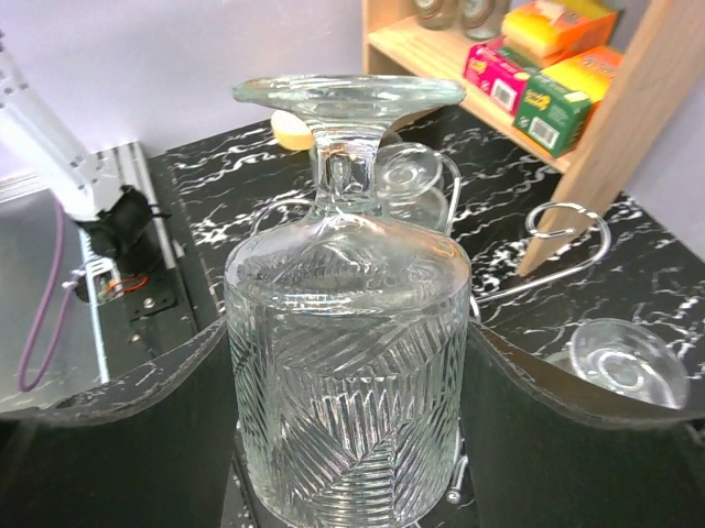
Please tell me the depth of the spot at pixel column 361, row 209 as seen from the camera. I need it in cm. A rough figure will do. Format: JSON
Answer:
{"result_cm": 11}
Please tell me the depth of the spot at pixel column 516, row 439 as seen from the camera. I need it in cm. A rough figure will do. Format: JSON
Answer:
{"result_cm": 8}
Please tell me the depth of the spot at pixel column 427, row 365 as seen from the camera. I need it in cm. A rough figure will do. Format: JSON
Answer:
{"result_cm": 10}
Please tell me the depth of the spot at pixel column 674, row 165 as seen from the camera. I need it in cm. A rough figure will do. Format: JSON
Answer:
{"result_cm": 65}
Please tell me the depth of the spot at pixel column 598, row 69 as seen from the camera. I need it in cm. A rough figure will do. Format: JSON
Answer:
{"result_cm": 47}
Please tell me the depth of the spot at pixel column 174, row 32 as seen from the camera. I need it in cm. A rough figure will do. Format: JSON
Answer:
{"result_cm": 73}
